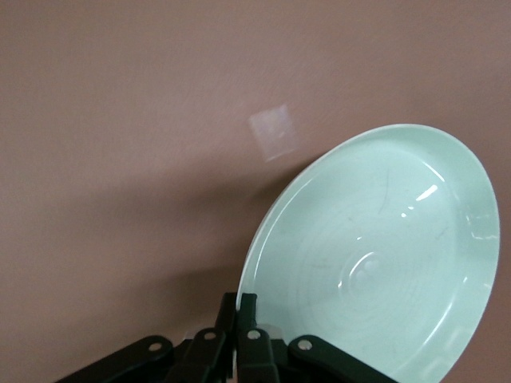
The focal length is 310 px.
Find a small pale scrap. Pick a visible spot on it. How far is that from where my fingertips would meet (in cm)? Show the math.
Where the fingertips would meet: pixel (238, 311), depth ≈ 16.4 cm
Small pale scrap: pixel (272, 128), depth ≈ 19.4 cm
Ahead = object depth - fingertip depth = 19.4 - 16.4 = 3.0 cm
Right of the fingertips ≈ 2.0 cm
Down from the fingertips ≈ -10.4 cm
Straight-line distance = √(ahead² + right² + down²) = √(3.0² + 2.0² + (-10.4)²) = 11.0 cm
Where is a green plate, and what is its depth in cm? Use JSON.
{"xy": [373, 254], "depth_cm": 16.8}
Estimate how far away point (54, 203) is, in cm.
18.8
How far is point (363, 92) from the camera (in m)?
0.20
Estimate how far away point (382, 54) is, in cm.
19.5
